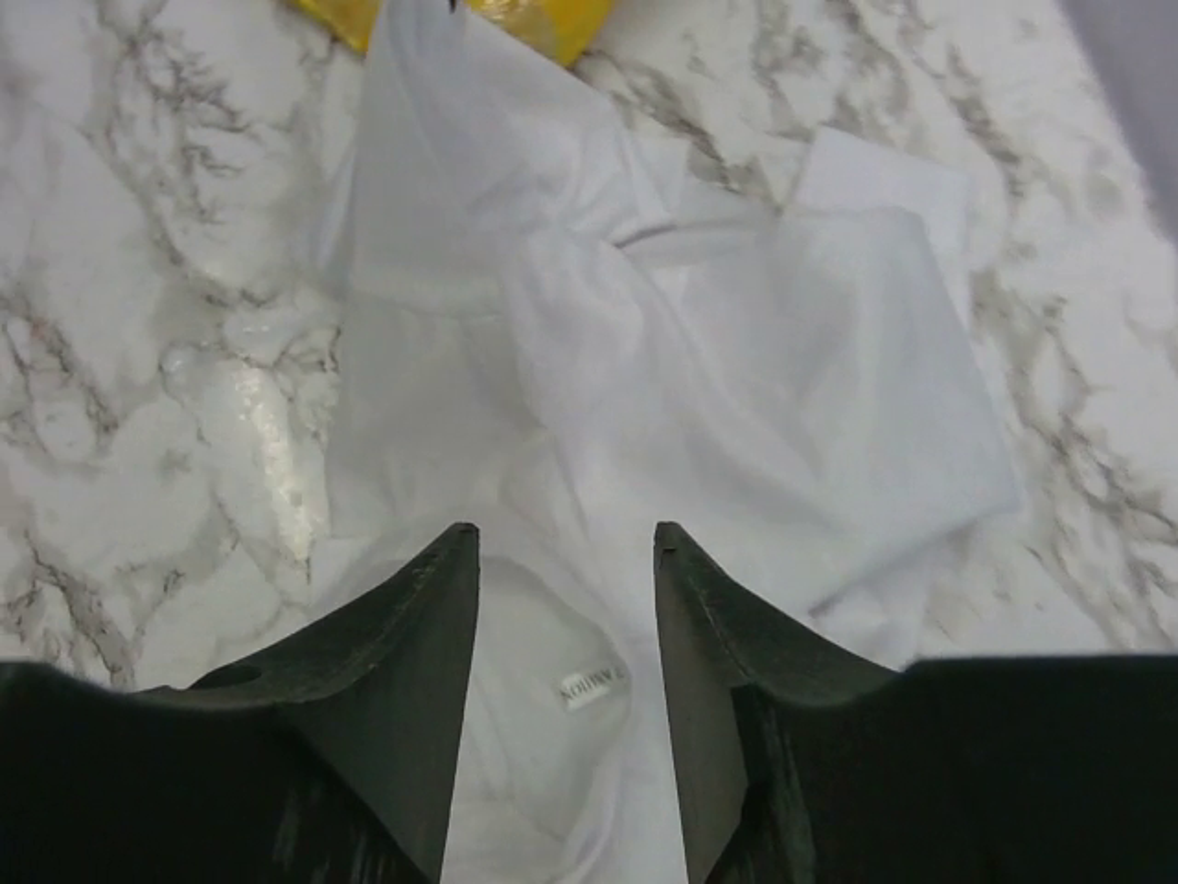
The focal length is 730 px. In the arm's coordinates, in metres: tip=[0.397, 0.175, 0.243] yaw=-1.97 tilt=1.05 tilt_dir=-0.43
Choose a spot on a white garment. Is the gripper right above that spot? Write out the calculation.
White garment: pixel (595, 350)
Where the gripper would land: (556, 562)
Offset right in the picture ≈ 0.020 m
Offset up in the picture ≈ 0.108 m
Picture right, in the arm's axes = (cos(yaw), sin(yaw)) = (cos(-1.97), sin(-1.97)) = (-0.389, -0.921)
Picture up, in the arm's axes = (-sin(yaw), cos(yaw)) = (0.921, -0.389)
Move = offset right × picture right + offset up × picture up = 0.020 × (-0.389, -0.921) + 0.108 × (0.921, -0.389) = (0.092, -0.060) m
Goal = tip + move = (0.397, 0.175) + (0.092, -0.060) = (0.489, 0.115) m
Distance to move = √(0.092² + (-0.060)²) = 0.110 m
Lined up (within 0.02 m)? 0.110 ≥ 0.02, so no
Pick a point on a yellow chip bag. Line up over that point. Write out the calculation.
Yellow chip bag: pixel (558, 28)
Where the gripper would land: (556, 562)
Offset right in the picture ≈ 0.000 m
Offset up in the picture ≈ 0.271 m
Picture right, in the arm's axes = (cos(yaw), sin(yaw)) = (cos(-1.97), sin(-1.97)) = (-0.389, -0.921)
Picture up, in the arm's axes = (-sin(yaw), cos(yaw)) = (0.921, -0.389)
Move = offset right × picture right + offset up × picture up = 0.000 × (-0.389, -0.921) + 0.271 × (0.921, -0.389) = (0.250, -0.105) m
Goal = tip + move = (0.397, 0.175) + (0.250, -0.105) = (0.647, 0.070) m
Distance to move = √(0.250² + (-0.105)²) = 0.271 m
Lined up before the move (within 0.02 m)? 0.271 ≥ 0.02, so no
